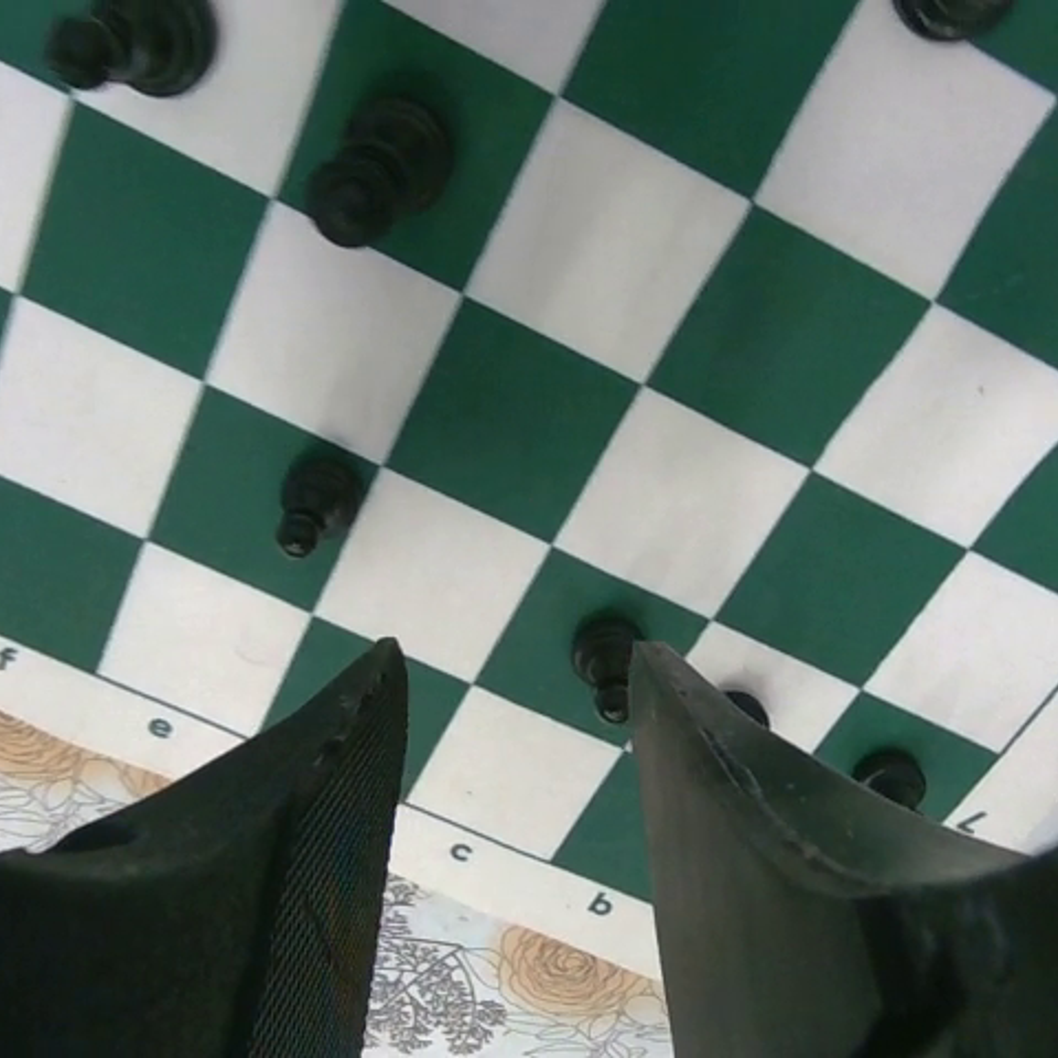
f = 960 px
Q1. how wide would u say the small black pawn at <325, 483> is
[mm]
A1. 14 millimeters

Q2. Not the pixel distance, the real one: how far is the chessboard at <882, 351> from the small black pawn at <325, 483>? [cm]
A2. 10.6 centimeters

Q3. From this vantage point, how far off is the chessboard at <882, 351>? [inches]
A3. 6.8 inches

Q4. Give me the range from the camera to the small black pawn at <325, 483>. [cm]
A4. 18.2 centimeters

